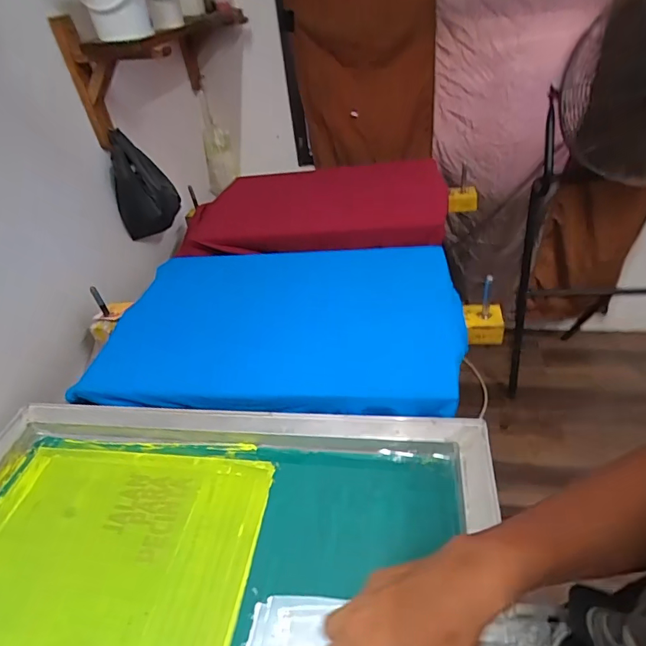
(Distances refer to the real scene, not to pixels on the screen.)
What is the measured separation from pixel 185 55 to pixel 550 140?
108.3 cm

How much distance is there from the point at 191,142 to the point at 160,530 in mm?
1194

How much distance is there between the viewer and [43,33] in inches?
32.96

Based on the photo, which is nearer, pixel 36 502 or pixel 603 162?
pixel 36 502

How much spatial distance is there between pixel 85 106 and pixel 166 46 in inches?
9.56

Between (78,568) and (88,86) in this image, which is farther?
(88,86)

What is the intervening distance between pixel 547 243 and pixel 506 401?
0.587m

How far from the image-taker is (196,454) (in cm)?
59.5

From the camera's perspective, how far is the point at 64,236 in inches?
43.84

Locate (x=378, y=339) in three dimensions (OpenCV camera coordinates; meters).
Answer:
(0.121, 0.036, 0.963)

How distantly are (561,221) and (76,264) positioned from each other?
1.510 metres

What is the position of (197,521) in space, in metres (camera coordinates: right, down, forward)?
(-0.148, 0.233, 0.524)

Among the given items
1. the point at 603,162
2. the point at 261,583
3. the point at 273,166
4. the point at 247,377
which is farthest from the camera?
the point at 273,166

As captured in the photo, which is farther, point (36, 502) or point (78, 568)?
point (36, 502)

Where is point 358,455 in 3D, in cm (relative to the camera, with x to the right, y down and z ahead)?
(4.5, 16.8, 56.6)

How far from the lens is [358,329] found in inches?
37.54

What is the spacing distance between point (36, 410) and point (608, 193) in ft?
5.495

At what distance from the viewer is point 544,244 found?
1558mm

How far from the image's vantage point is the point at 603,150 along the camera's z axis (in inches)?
48.71

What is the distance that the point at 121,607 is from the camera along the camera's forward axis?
462mm

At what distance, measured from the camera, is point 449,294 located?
891mm

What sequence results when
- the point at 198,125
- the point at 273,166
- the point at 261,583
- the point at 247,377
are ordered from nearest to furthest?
the point at 261,583
the point at 247,377
the point at 198,125
the point at 273,166

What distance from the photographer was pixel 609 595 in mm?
329
